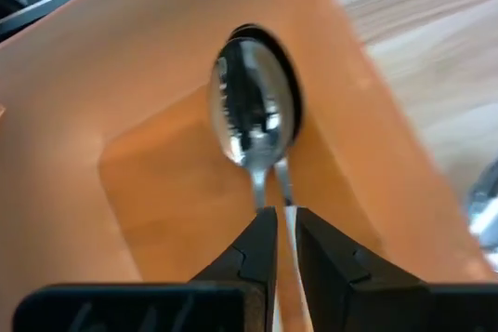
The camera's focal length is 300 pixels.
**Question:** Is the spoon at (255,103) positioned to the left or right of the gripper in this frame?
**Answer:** Left

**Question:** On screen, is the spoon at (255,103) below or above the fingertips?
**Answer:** Above

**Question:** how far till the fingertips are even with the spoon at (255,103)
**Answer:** Approximately 0.016 metres

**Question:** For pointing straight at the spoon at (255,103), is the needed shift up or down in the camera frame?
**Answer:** Up

